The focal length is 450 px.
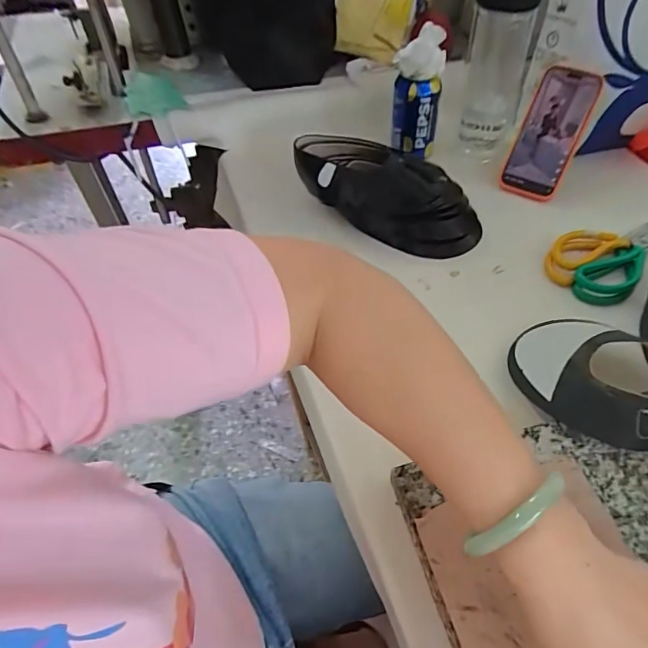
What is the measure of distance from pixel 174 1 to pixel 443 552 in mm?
865

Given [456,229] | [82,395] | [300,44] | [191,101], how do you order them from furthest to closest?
[300,44] > [191,101] > [456,229] > [82,395]

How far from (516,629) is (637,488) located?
159 millimetres

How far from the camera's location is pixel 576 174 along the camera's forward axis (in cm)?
67.6

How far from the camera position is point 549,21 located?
63.7 cm

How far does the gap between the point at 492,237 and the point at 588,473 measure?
34.1cm

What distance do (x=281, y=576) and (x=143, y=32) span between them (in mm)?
851

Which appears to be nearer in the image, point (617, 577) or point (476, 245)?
point (617, 577)

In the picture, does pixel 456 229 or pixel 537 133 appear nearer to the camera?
pixel 456 229

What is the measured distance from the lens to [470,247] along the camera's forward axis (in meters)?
0.581

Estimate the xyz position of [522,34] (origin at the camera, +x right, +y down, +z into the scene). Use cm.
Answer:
(26.2, -37.1, 61.1)

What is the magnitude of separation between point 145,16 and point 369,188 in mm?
503

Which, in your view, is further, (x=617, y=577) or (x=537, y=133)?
(x=537, y=133)

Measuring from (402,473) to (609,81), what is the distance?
0.620 meters

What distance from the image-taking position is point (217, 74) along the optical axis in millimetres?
809

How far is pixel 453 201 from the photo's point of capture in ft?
1.939

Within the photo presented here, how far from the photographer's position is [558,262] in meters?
0.535

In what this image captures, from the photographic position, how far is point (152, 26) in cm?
80.3

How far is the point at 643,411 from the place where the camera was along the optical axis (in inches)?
13.17

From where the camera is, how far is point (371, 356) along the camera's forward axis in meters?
0.238

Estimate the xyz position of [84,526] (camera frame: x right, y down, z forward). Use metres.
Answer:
(-0.118, 0.102, 0.227)

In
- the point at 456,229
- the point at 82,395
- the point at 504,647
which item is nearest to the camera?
the point at 82,395

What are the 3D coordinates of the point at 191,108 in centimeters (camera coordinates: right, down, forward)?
(-18.5, -30.6, 72.0)
